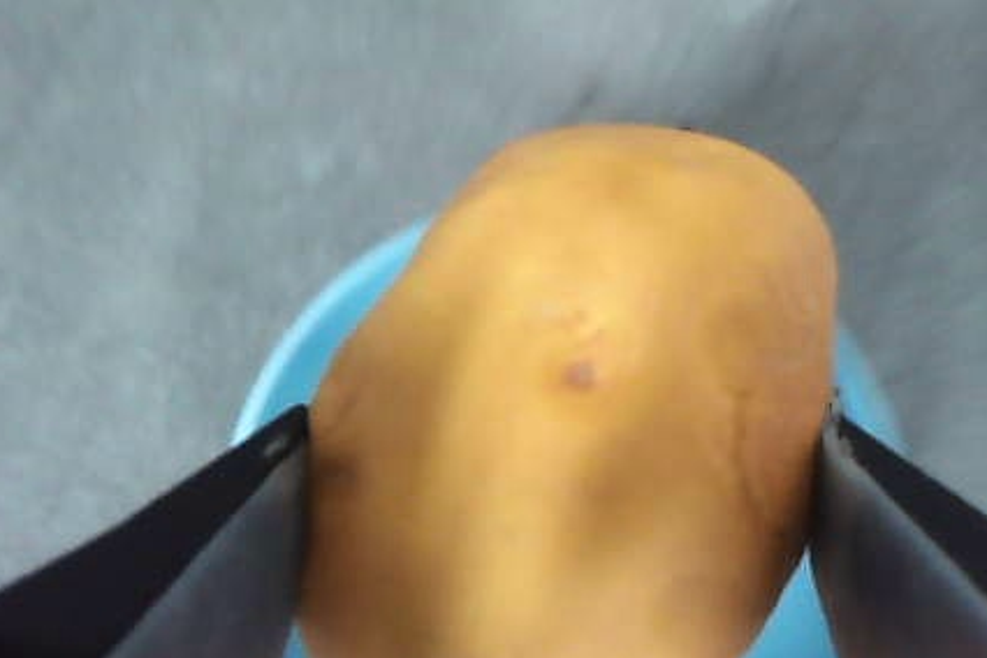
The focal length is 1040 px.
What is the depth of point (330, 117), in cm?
24.4
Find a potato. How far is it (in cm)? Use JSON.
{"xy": [566, 427], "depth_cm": 10.1}
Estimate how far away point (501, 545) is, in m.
0.098
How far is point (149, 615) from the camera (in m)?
0.084
